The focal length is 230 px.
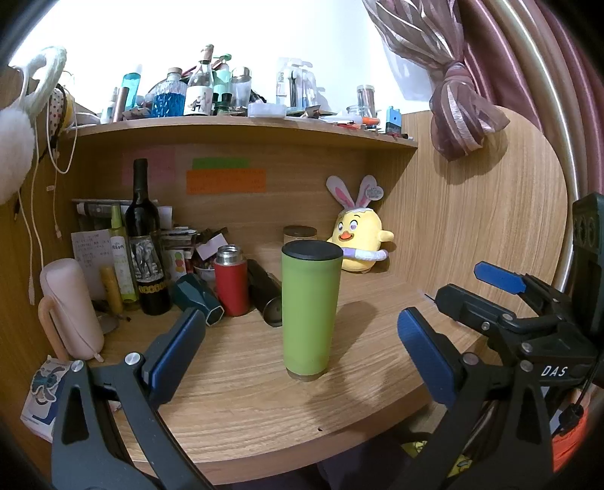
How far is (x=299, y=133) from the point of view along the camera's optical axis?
1.401 feet

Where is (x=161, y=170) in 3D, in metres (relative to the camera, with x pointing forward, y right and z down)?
(0.481, -0.351, -0.185)

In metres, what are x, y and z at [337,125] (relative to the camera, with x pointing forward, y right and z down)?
(0.411, 0.071, -0.236)

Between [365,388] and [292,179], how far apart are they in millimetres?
538

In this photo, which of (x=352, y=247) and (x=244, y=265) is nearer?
(x=244, y=265)

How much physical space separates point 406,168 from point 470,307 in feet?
1.755

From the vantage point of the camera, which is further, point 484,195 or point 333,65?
point 333,65

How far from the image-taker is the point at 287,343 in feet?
0.863

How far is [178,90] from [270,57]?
35.5cm

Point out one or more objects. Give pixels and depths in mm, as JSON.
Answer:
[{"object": "red flask", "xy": [231, 281], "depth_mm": 391}, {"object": "black tumbler", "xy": [266, 292], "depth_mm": 401}, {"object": "green cup", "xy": [310, 310], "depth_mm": 238}]

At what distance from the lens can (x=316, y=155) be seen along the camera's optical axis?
2.071 feet

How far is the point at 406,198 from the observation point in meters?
0.561

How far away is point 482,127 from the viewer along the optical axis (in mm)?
256

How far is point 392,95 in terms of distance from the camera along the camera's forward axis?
0.584 meters

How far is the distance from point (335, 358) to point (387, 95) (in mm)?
750

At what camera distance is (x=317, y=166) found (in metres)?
0.643

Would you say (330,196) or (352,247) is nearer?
(352,247)

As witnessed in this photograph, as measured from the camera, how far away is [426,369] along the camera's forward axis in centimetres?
7.4
